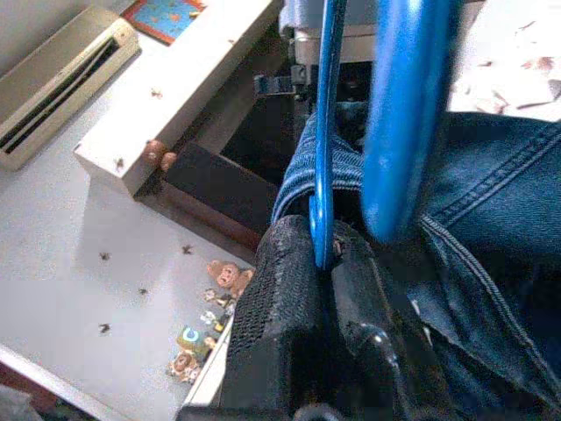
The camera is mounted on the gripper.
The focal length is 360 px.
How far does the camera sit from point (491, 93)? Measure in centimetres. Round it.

Roughly 45 cm from the viewpoint.

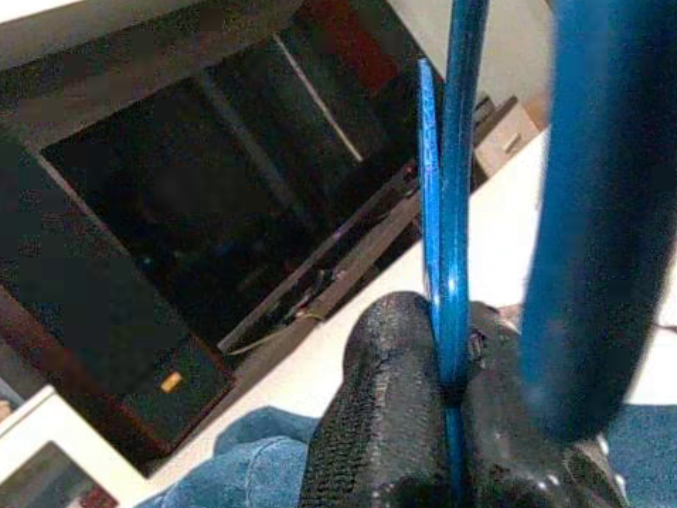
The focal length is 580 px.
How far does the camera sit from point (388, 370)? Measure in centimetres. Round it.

Roughly 7 cm from the viewpoint.

